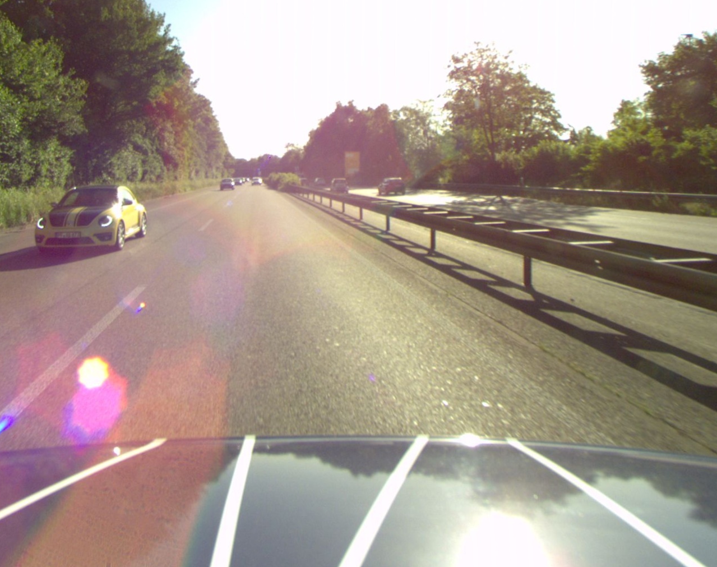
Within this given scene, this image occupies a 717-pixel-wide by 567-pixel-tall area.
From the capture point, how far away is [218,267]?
9333 mm

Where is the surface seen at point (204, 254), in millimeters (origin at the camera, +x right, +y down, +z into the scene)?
(-3426, -597, 10885)

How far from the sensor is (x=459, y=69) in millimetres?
43447

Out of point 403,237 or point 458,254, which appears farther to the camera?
point 403,237

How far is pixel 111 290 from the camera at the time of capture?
287 inches

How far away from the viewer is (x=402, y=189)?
43025mm

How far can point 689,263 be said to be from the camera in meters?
12.0

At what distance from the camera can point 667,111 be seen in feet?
136

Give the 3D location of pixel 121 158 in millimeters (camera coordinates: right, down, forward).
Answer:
(-19985, -10085, 38895)

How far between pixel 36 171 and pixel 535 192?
29880 millimetres

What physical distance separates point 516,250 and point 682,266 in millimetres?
5521

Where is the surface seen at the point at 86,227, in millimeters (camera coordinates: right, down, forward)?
(-5714, -1065, 9792)

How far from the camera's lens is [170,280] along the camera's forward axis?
8.12 m

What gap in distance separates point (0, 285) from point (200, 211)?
54.6 ft

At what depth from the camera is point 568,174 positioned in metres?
35.2

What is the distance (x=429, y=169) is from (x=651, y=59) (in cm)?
2727

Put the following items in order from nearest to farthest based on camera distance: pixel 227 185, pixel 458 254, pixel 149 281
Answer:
pixel 149 281 < pixel 458 254 < pixel 227 185

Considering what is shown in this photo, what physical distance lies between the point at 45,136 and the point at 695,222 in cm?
2819

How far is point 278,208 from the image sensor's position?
24.4 m

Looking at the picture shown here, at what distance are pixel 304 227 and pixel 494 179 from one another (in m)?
33.2

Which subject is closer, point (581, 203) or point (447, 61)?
point (581, 203)

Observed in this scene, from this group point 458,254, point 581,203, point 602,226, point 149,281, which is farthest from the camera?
point 581,203

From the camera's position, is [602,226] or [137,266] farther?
[602,226]
